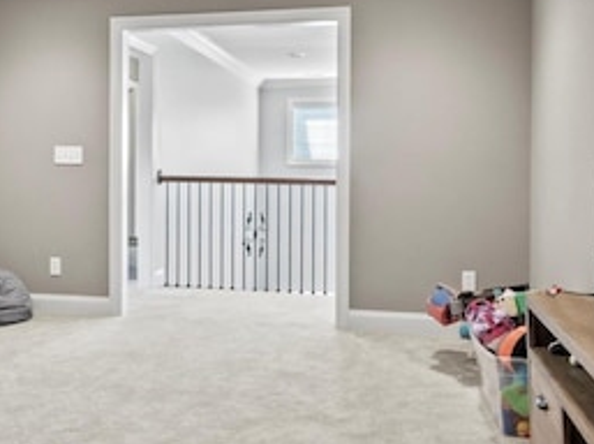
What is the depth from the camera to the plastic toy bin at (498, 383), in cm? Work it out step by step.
Edge pixels: (473, 341), (527, 437)
True span across the view ≈ 41.6 cm
Apparent span = sqrt((527 - 473)^2 + (437 - 341)^2) = 110 px
Focal length ≈ 710 px
Distance = focal length * true span / apparent span = 710 * 41.6 / 110 = 268.5 cm
